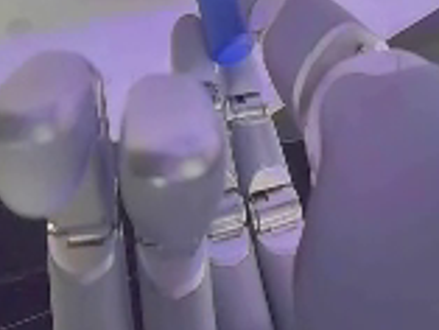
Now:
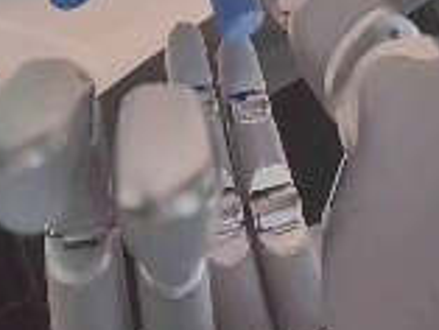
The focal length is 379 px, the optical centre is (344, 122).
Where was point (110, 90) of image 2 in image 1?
hidden
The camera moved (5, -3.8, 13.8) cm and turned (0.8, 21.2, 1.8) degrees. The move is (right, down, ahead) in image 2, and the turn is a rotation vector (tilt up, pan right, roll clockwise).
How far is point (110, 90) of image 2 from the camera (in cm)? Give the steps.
Match in image 1: hidden, so can't triangulate
Depth: about 23.2 cm
